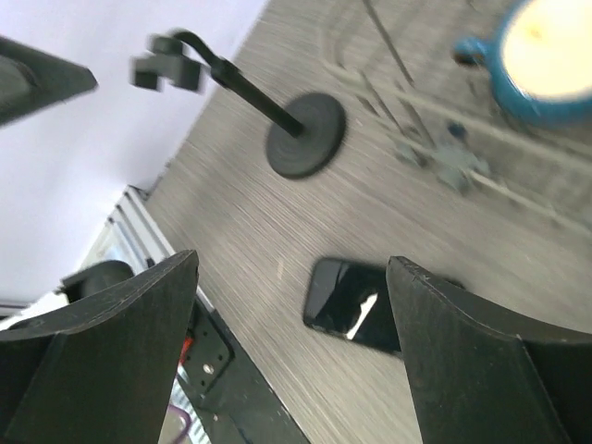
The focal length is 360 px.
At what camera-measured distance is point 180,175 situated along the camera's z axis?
22.97 inches

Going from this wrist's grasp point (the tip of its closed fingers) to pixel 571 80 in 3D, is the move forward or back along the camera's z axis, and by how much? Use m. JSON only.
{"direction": "forward", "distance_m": 0.047}

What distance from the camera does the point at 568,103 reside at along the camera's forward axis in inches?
7.89

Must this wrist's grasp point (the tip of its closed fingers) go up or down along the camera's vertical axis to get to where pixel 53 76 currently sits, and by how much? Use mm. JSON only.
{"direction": "up", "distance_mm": 113}

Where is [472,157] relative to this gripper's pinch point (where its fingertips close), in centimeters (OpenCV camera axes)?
(12.2, -6.2, 9.6)

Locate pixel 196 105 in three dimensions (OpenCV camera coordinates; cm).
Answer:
(-17.3, -19.8, 61.8)

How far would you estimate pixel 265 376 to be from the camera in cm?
39.1

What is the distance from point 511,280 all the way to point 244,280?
0.936 ft

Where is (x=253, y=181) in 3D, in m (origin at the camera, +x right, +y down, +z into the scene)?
(-0.058, -0.053, 0.481)

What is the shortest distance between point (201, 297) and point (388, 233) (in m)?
0.268

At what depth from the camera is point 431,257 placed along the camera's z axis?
322mm

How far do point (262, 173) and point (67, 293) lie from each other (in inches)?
10.14

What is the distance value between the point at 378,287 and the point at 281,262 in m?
0.127

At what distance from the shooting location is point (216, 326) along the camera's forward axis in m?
0.447

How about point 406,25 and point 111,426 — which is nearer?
point 111,426

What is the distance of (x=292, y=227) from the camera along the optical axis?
16.63 inches

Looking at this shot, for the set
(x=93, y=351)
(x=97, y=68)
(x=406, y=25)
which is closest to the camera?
(x=93, y=351)

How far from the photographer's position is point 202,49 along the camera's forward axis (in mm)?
312

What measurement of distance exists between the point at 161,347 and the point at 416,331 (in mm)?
80

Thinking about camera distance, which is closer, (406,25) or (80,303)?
(80,303)

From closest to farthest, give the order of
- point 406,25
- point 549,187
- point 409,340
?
point 409,340 < point 549,187 < point 406,25

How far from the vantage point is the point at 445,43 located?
37.0cm

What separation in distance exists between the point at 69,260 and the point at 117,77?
0.354 meters

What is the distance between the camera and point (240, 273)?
1.478ft

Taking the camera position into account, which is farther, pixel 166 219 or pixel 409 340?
pixel 166 219

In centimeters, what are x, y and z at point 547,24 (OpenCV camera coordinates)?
(14.0, -11.0, 20.1)

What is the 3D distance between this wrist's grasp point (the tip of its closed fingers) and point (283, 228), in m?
0.281
